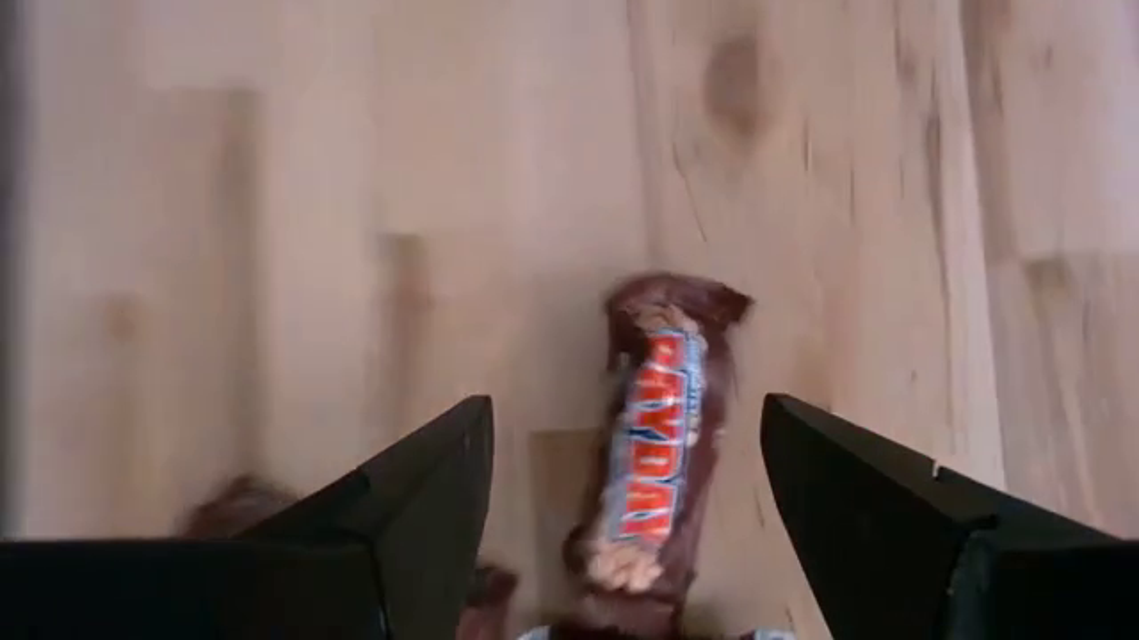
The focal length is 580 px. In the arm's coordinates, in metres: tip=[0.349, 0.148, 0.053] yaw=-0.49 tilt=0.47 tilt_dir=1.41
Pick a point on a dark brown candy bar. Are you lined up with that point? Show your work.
Dark brown candy bar: at (657, 452)
Spot straight below the gripper: (646, 406)
Offset right in the picture ~ 0.003 m
Offset up in the picture ~ -0.012 m
Picture right, in the arm's axes = (cos(yaw), sin(yaw)) = (cos(-0.49), sin(-0.49)) = (0.882, -0.471)
Picture up, in the arm's axes = (-sin(yaw), cos(yaw)) = (0.471, 0.882)
Move = offset right * picture right + offset up * picture up = 0.003 * (0.882, -0.471) + (-0.012) * (0.471, 0.882) = (-0.003, -0.012) m
Target = tip + move = (0.349, 0.148) + (-0.003, -0.012) = (0.346, 0.136) m
Distance to move = sqrt((-0.003)**2 + (-0.012)**2) = 0.012 m
Lined up (within 0.02 m)? 0.012 < 0.02, so yes
